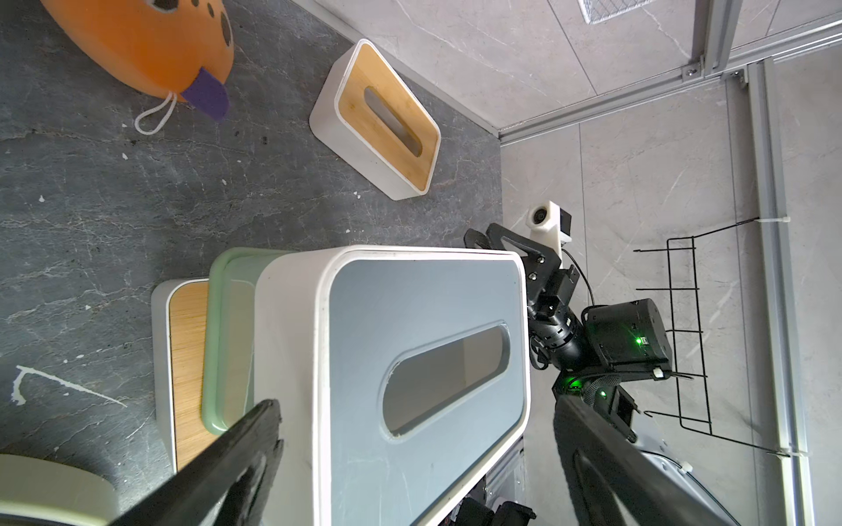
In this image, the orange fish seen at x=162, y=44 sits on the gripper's left.
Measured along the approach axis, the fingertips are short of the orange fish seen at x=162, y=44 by 0.179 m.
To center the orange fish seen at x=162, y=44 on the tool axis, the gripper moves 0.178 m to the left and 0.116 m up.
